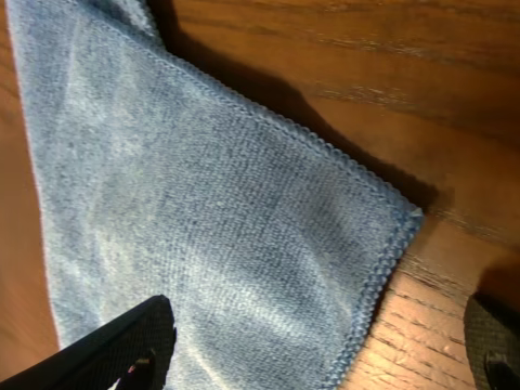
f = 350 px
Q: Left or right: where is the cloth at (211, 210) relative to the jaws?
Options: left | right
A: left
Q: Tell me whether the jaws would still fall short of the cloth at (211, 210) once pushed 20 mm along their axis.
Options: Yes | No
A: Yes
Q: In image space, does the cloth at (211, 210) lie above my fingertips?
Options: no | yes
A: yes
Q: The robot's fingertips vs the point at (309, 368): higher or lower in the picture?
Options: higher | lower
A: higher
